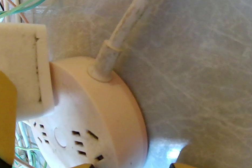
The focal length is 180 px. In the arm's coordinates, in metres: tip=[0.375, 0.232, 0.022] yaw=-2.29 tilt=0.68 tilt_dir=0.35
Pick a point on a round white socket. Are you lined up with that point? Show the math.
Round white socket: at (103, 117)
Spot straight below the gripper: (131, 166)
Gap right in the picture ≈ -0.008 m
Gap up in the picture ≈ 0.032 m
Picture right, in the arm's axes = (cos(yaw), sin(yaw)) = (cos(-2.29), sin(-2.29)) = (-0.659, -0.752)
Picture up, in the arm's axes = (-sin(yaw), cos(yaw)) = (0.752, -0.659)
Move = gap right × picture right + gap up × picture up = -0.008 × (-0.659, -0.752) + 0.032 × (0.752, -0.659) = (0.029, -0.015) m
New position = tip + move = (0.375, 0.232) + (0.029, -0.015) = (0.404, 0.217) m
Distance to move = √(0.029² + (-0.015)²) = 0.033 m
Lined up (within 0.02 m)? 0.033 ≥ 0.02, so no
